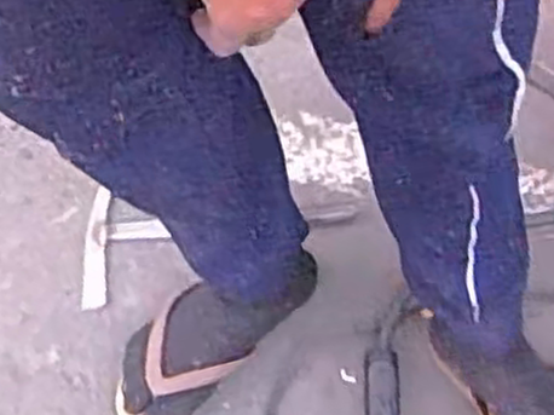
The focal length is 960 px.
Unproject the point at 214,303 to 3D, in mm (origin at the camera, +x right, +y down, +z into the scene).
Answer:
(-57, 89, 893)

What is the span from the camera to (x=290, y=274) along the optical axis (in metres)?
0.956

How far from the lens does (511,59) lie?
625 millimetres

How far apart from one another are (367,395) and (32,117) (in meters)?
0.439

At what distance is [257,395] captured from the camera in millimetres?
929

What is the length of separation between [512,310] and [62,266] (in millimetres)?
468

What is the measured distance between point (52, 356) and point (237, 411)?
0.195 m

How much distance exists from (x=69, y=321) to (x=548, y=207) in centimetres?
51.7

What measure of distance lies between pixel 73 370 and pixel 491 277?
0.426 m

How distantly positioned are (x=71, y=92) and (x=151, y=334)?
1.331 ft

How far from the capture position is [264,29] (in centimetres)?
55.2

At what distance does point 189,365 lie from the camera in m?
0.891

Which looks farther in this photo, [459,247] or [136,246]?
[136,246]

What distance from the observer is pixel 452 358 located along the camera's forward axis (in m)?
0.900

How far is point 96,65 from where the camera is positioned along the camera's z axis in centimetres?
58.2

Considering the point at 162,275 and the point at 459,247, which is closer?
the point at 459,247

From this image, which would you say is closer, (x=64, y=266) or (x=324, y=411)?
(x=324, y=411)

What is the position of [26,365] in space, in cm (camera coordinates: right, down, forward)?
(-24.8, 15.7, 96.0)

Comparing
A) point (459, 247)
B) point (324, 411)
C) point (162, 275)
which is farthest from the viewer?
point (162, 275)

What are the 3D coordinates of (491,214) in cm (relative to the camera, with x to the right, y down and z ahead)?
(16.3, 0.6, 72.4)

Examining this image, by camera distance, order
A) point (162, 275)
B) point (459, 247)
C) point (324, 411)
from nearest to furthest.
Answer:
1. point (459, 247)
2. point (324, 411)
3. point (162, 275)

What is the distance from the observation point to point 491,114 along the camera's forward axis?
650mm

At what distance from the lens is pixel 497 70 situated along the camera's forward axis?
626mm
